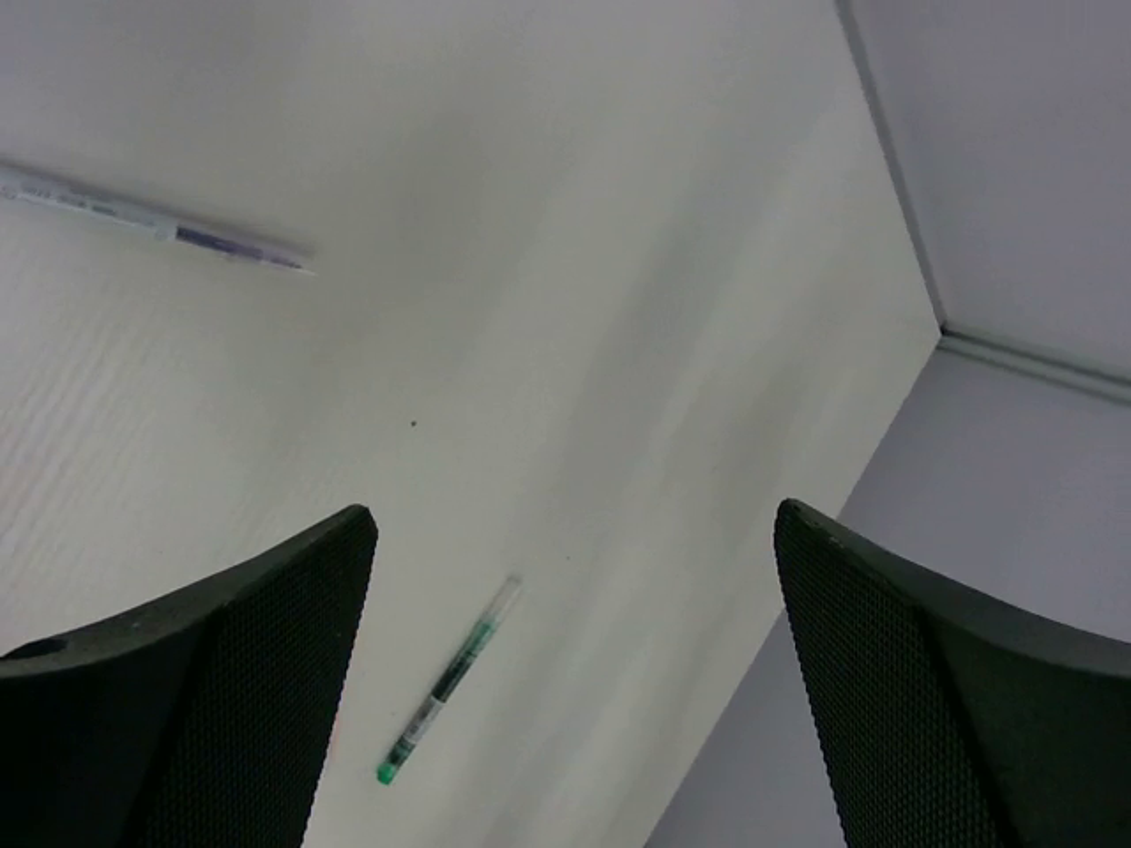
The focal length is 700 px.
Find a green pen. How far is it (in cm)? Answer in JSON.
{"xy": [492, 617], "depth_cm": 42.9}
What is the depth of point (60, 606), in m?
0.261
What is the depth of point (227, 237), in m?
0.250
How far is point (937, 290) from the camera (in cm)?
72.4
